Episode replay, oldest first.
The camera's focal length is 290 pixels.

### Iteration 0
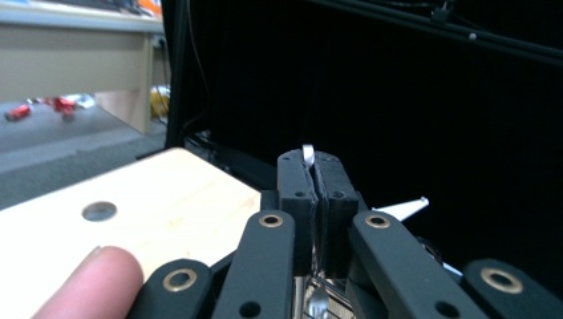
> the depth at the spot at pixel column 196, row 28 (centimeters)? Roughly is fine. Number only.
137
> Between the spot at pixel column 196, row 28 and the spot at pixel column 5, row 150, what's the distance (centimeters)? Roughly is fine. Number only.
121
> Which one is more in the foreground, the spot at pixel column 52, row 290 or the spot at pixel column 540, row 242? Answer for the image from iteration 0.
spot at pixel column 52, row 290
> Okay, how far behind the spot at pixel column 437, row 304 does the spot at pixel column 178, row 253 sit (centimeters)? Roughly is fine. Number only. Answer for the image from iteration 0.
38

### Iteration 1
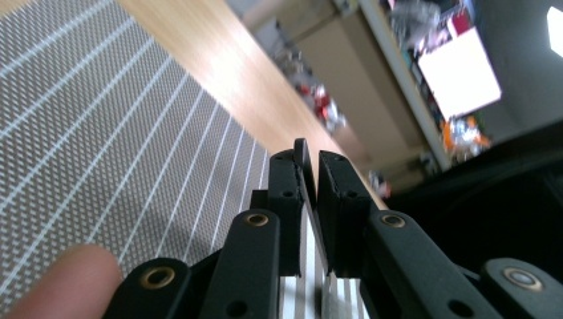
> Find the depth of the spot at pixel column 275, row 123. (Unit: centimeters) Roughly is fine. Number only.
24
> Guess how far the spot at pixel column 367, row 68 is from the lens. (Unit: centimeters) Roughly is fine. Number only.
147
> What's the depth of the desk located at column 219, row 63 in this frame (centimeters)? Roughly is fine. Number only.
21
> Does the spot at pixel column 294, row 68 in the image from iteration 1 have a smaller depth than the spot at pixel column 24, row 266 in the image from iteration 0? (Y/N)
N.
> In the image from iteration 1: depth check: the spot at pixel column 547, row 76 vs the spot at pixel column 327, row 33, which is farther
spot at pixel column 547, row 76
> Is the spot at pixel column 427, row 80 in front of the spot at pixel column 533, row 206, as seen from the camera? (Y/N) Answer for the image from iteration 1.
N.
